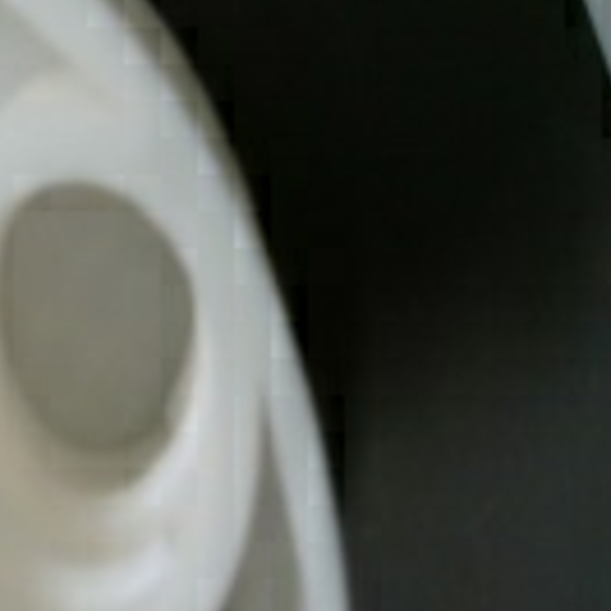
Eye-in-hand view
Seen from the camera, the socket at (89, 314) lies at a depth of 7cm.
The image puts the spot at (466, 539) at a depth of 10cm.
Relative to the camera, the spot at (300, 328) sits at a depth of 9cm.
The range from the camera to the spot at (360, 66) is 9cm.
The estimated depth of the spot at (80, 544) from the camera is 7cm.
